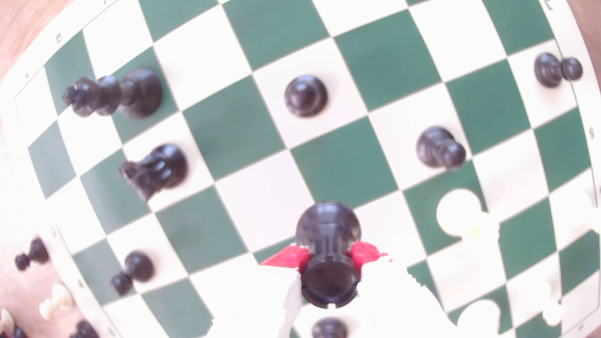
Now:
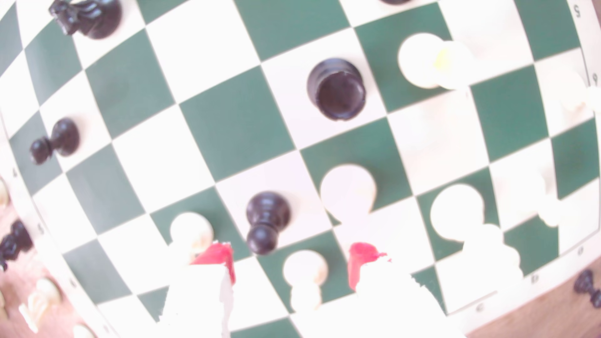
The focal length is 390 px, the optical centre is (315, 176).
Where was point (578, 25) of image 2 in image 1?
[591, 146]
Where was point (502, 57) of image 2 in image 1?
[522, 198]
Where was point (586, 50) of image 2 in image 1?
[595, 169]
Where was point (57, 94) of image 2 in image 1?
[128, 230]
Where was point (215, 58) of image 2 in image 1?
[285, 220]
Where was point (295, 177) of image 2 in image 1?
[354, 309]
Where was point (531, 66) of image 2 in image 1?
[546, 198]
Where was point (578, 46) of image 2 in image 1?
[589, 167]
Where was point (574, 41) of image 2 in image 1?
[586, 163]
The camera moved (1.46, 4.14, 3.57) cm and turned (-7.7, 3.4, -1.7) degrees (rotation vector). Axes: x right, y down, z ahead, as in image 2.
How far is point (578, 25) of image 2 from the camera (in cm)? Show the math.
Match in image 1: (591, 146)
Lens distortion: too large to triangulate
Depth ≈ 13.1 cm
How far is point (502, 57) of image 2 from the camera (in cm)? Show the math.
Match in image 1: (522, 198)
Lens distortion: too large to triangulate
Depth ≈ 13.9 cm
